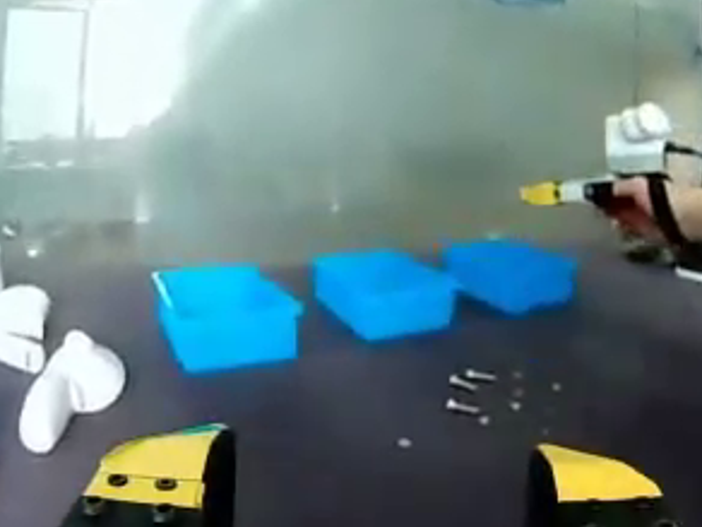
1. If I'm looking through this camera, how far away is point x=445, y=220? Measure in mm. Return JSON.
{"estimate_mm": 928}
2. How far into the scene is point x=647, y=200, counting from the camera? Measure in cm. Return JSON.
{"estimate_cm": 48}
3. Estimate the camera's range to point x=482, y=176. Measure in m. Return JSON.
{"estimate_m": 0.94}
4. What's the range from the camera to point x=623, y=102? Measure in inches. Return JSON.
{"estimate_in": 42}
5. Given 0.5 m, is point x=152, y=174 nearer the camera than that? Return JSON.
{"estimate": false}
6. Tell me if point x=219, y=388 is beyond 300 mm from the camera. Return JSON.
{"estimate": true}
